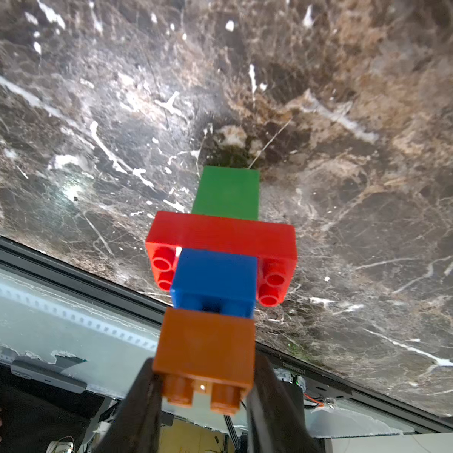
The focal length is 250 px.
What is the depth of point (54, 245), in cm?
23.1
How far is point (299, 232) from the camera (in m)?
0.170
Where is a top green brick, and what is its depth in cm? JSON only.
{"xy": [228, 191], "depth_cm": 13.3}
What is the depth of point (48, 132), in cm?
15.0
